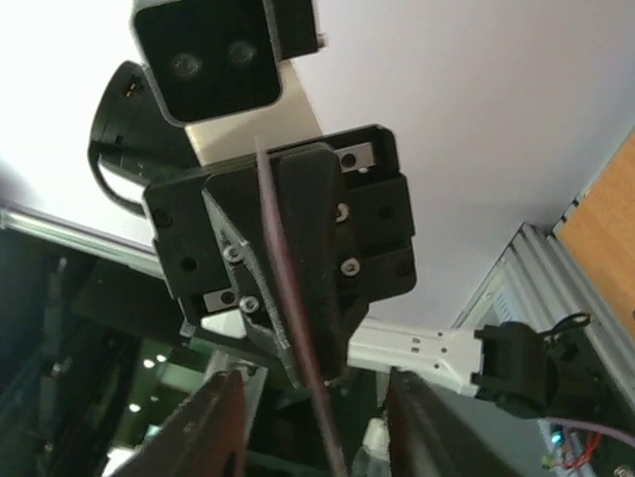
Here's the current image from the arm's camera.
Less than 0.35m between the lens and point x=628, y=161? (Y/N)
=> N
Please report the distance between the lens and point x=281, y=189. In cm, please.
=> Looks like 14.6cm.
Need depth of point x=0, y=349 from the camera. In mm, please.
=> I'd estimate 3319mm.
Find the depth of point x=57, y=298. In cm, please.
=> It's roughly 381.2cm from the lens.
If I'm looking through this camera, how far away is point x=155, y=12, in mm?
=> Around 139mm.
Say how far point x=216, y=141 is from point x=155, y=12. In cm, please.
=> approx 5.9cm
